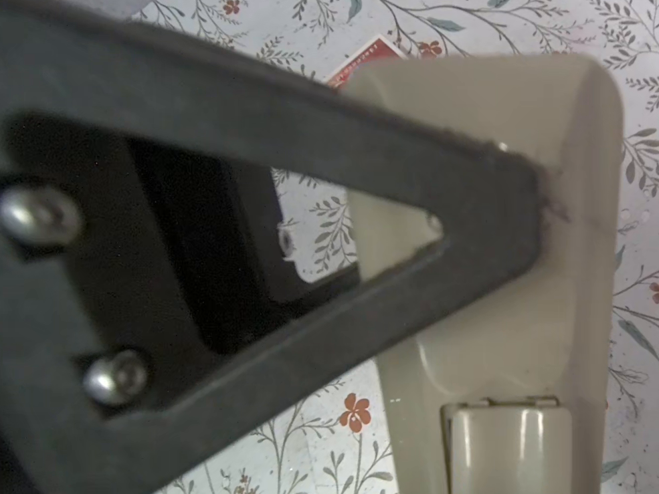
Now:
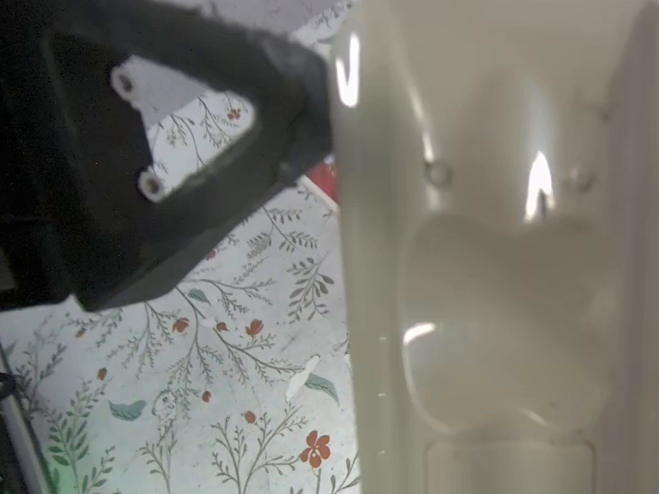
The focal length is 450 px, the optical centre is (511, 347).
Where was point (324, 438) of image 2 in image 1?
[364, 401]
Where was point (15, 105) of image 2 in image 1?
moved
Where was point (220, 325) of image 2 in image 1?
hidden
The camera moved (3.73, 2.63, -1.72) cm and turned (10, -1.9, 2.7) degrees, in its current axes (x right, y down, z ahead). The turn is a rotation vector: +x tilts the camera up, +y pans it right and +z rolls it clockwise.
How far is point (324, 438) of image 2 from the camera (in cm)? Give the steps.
In image 1: (364, 401)
Lens distortion: small
Without the rotation = (364, 401) rotated by (-10, 1.9, -2.7) degrees = (380, 489)
Shift in x = 380 - 324 = 56 px
Pixels from centre = 380 - 511 = -131 px
Depth = (focal length * move right - pixels from centre * move ahead) / shift = (450 * 3.73 - (-131) * (-1.72)) / 56 = (1678.5 - 225.32) / 56 = 1453.18 / 56 = 25.9 cm
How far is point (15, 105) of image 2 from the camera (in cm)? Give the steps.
In image 1: it moved, so can't triangulate
Depth ≈ 9.8 cm
